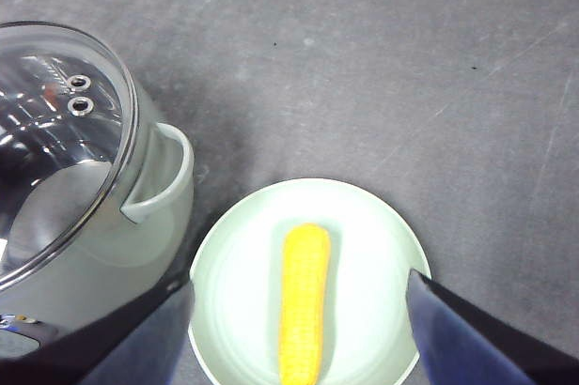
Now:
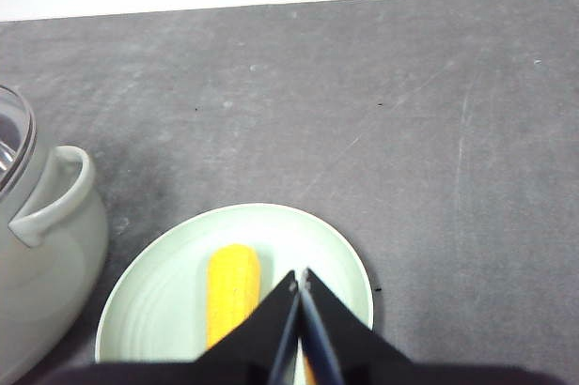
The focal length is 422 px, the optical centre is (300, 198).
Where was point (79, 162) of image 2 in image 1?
[177, 141]
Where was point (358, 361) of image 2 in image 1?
on the gripper
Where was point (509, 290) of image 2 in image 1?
[563, 309]
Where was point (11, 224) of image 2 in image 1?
[124, 209]
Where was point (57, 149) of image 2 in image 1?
[157, 125]
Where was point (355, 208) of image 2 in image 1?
[428, 194]
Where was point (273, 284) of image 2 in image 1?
[339, 262]
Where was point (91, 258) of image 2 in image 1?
[182, 219]
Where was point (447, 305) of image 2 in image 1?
[500, 313]
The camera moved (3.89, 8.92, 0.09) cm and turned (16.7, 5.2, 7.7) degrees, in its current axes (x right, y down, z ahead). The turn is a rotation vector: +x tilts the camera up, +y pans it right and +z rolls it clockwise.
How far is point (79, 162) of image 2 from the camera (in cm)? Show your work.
In image 1: (177, 141)
Lens distortion: small
Corrected for the turn = (177, 141) rotated by (-16.7, -5.2, -7.7) degrees = (134, 285)
Parallax in y = 285 - 162 = 123 px
Pixels from centre = 285 - 198 = 87 px
Depth = (focal length * move down - pixels from centre * move ahead) / parallax = (422 * 8.92 - 87 * 0.09) / 123 = (3764.24 - 7.83) / 123 = 3756.41 / 123 = 30.5 cm
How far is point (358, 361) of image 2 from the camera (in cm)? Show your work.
In image 1: it moves with the camera, so can't triangulate
Depth by eye ≈ 7.9 cm
